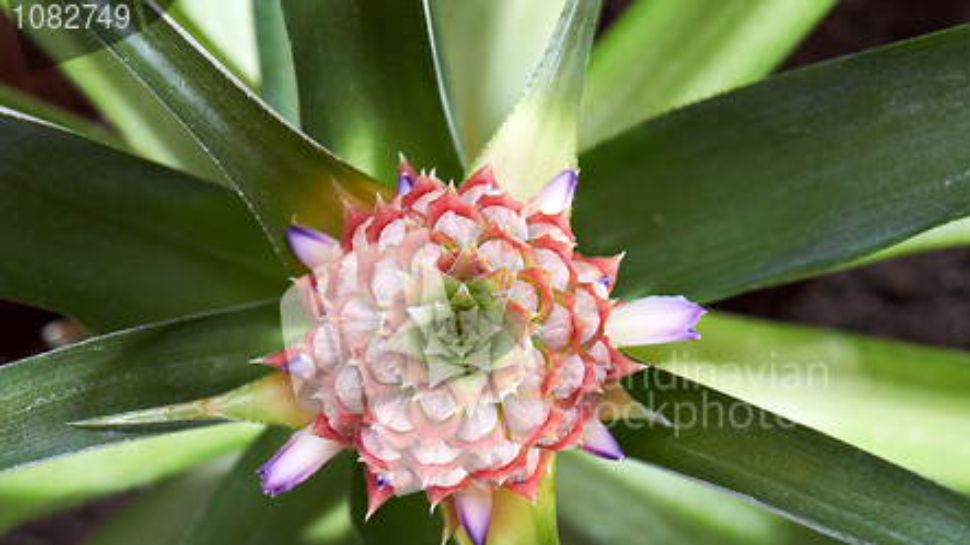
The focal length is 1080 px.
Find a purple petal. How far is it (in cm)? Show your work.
Pixel: (653, 320)
Edges: (605, 327), (703, 311)
Apparent size = √((703 − 605)² + (327 − 311)²) = 99 px
Actual size ≈ 1.8 cm
Distance from the camera = focal length × actual size ÷ apparent size = 1080 × 1.8 ÷ 99 = 19.6 cm
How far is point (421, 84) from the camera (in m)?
0.21
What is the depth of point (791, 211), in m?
0.23
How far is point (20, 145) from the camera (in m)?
0.22
